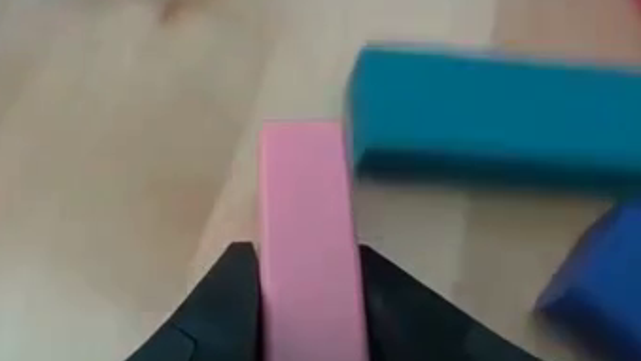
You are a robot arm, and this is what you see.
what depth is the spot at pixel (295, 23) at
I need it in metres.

0.134 metres

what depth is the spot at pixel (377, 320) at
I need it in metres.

0.080 metres

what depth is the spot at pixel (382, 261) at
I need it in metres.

0.098 metres

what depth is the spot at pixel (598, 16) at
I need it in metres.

0.150 metres

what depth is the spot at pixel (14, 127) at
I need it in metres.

0.111 metres

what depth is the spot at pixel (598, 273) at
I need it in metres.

0.102 metres

